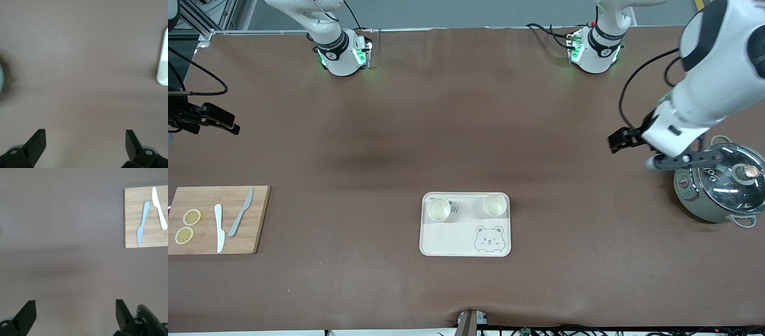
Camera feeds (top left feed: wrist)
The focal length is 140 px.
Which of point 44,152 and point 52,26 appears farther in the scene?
point 44,152

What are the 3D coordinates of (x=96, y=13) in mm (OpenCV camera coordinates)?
(46, -248, 478)

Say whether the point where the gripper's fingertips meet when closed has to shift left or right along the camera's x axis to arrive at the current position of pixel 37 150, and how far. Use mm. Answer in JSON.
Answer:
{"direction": "left", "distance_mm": 46}

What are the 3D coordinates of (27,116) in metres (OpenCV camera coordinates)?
(-0.236, 0.137, 0.584)

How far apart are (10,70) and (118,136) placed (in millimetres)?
514

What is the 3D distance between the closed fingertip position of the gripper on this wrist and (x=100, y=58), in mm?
383

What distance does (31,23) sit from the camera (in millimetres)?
506

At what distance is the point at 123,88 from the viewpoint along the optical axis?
0.52 meters

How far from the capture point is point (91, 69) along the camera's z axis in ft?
1.70

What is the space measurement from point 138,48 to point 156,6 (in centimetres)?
15.2

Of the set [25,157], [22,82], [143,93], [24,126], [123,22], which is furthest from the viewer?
[24,126]

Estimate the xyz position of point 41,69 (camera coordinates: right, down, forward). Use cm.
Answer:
(-16.2, -5.5, 53.7)

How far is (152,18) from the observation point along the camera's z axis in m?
0.46

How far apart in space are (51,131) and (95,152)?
0.694 ft

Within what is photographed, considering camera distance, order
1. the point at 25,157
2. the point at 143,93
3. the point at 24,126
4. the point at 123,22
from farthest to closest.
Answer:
the point at 24,126 → the point at 143,93 → the point at 123,22 → the point at 25,157

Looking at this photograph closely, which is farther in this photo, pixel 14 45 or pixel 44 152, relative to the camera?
pixel 44 152

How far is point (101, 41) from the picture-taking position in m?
0.49

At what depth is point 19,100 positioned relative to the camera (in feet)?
1.88

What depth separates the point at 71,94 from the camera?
21.50 inches

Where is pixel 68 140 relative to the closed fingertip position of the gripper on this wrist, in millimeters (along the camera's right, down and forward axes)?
(-69, 182, 426)

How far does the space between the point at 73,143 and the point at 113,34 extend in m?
0.48

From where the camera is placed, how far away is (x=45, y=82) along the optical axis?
54.6 centimetres

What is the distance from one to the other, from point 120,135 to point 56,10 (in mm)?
549

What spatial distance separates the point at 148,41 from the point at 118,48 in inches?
4.48

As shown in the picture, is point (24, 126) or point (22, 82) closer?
point (22, 82)

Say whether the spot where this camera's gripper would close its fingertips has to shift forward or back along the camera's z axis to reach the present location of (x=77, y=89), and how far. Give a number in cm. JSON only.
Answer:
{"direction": "forward", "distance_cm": 37.5}

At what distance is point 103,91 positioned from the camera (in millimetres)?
531
